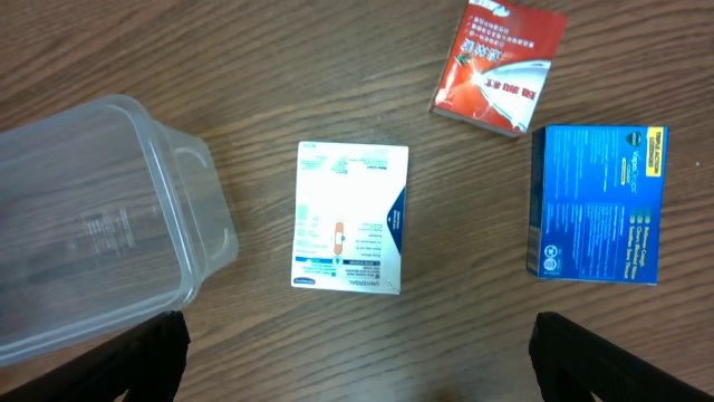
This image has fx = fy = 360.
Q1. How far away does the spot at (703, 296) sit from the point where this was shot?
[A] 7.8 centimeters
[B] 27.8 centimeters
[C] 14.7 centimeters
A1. [B]

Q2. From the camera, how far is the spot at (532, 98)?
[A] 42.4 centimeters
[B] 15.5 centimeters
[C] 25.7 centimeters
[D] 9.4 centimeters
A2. [C]

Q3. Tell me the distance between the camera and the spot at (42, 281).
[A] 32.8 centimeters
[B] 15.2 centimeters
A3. [A]

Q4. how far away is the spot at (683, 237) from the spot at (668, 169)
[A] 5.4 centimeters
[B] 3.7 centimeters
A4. [A]

